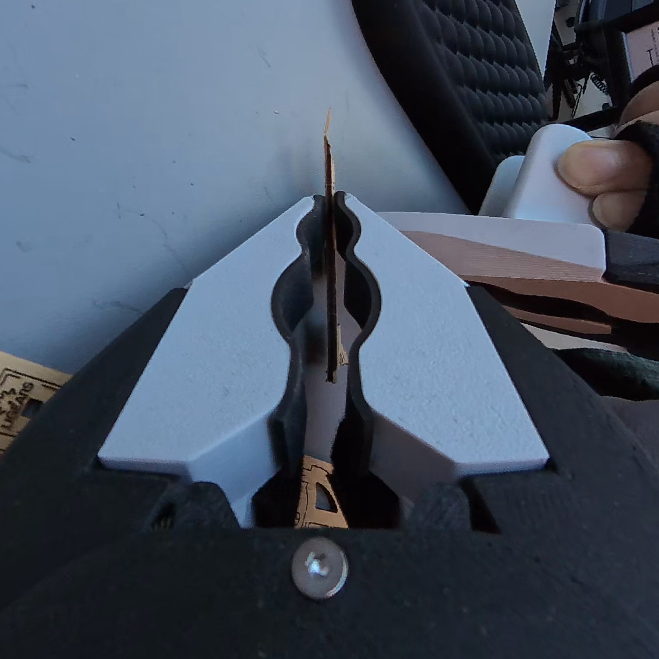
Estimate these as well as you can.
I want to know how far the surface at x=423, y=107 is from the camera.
I'd say 18.3 cm.
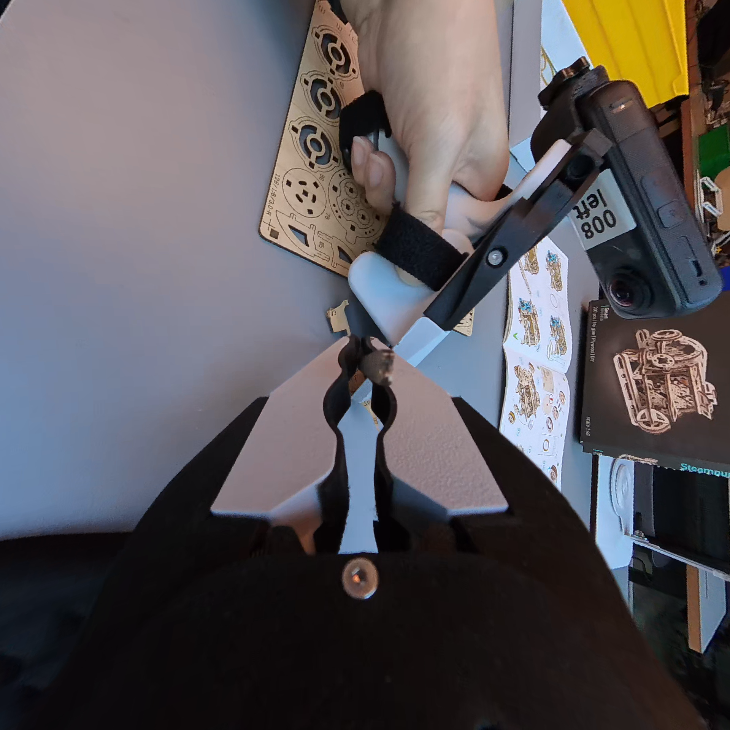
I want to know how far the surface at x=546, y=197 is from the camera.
I'd say 12.2 cm.
